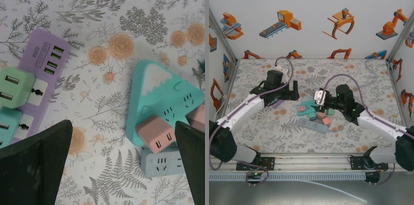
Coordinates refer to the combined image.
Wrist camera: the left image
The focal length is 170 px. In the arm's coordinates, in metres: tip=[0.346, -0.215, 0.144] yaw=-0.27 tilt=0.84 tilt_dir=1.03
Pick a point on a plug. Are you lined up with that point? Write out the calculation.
Plug: at (156, 134)
Where the gripper would land, going straight down: (100, 109)
Error right in the picture ≈ 0.062 m
Error up in the picture ≈ -0.029 m
Picture right, in the arm's axes = (cos(yaw), sin(yaw)) = (cos(-0.27), sin(-0.27)) = (0.964, -0.267)
Picture up, in the arm's axes = (-sin(yaw), cos(yaw)) = (0.267, 0.964)
Move = error right · picture right + error up · picture up = 0.062 · (0.964, -0.267) + (-0.029) · (0.267, 0.964) = (0.052, -0.045) m
Target = tip + move = (0.346, -0.215) + (0.052, -0.045) = (0.398, -0.260) m
Distance to move = √(0.052² + (-0.045)²) = 0.069 m
Lined up (within 0.02 m)? 0.069 ≥ 0.02, so no
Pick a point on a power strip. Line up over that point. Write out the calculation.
Power strip: at (44, 48)
Where the gripper would land, going straight down: (100, 109)
Error right in the picture ≈ -0.078 m
Error up in the picture ≈ 0.084 m
Picture right, in the arm's axes = (cos(yaw), sin(yaw)) = (cos(-0.27), sin(-0.27)) = (0.964, -0.267)
Picture up, in the arm's axes = (-sin(yaw), cos(yaw)) = (0.267, 0.964)
Move = error right · picture right + error up · picture up = -0.078 · (0.964, -0.267) + 0.084 · (0.267, 0.964) = (-0.053, 0.102) m
Target = tip + move = (0.346, -0.215) + (-0.053, 0.102) = (0.293, -0.113) m
Distance to move = √((-0.053)² + 0.102²) = 0.115 m
Lined up before the move (within 0.02 m)? 0.115 ≥ 0.02, so no
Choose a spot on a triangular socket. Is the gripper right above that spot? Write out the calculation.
Triangular socket: at (157, 91)
Where the gripper would land, going straight down: (100, 109)
Error right in the picture ≈ 0.078 m
Error up in the picture ≈ 0.028 m
Picture right, in the arm's axes = (cos(yaw), sin(yaw)) = (cos(-0.27), sin(-0.27)) = (0.964, -0.267)
Picture up, in the arm's axes = (-sin(yaw), cos(yaw)) = (0.267, 0.964)
Move = error right · picture right + error up · picture up = 0.078 · (0.964, -0.267) + 0.028 · (0.267, 0.964) = (0.083, 0.006) m
Target = tip + move = (0.346, -0.215) + (0.083, 0.006) = (0.429, -0.209) m
Distance to move = √(0.083² + 0.006²) = 0.083 m
Lined up (within 0.02 m)? 0.083 ≥ 0.02, so no
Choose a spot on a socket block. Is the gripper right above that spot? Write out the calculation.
Socket block: at (161, 163)
Where the gripper would land, going straight down: (100, 109)
Error right in the picture ≈ 0.100 m
Error up in the picture ≈ -0.096 m
Picture right, in the arm's axes = (cos(yaw), sin(yaw)) = (cos(-0.27), sin(-0.27)) = (0.964, -0.267)
Picture up, in the arm's axes = (-sin(yaw), cos(yaw)) = (0.267, 0.964)
Move = error right · picture right + error up · picture up = 0.100 · (0.964, -0.267) + (-0.096) · (0.267, 0.964) = (0.071, -0.119) m
Target = tip + move = (0.346, -0.215) + (0.071, -0.119) = (0.417, -0.334) m
Distance to move = √(0.071² + (-0.119)²) = 0.139 m
Lined up (within 0.02 m)? 0.139 ≥ 0.02, so no
